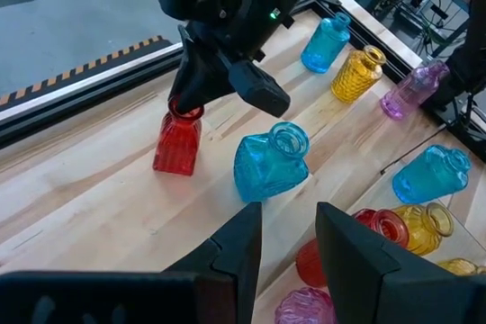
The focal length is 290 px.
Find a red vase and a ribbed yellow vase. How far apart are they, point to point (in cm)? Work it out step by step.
Red vase: pixel (179, 139), depth ≈ 32.7 cm
Ribbed yellow vase: pixel (359, 75), depth ≈ 52.8 cm
Gap in the image plane ≈ 29.8 cm
Depth gap = 52.8 - 32.7 = 20.1 cm
Total distance = sqrt(gap in the image plane^2 + depth gap^2) = sqrt(29.8^2 + 20.1^2) = 35.9 cm
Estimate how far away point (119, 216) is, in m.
0.332
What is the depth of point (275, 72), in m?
0.549
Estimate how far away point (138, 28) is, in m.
1.623
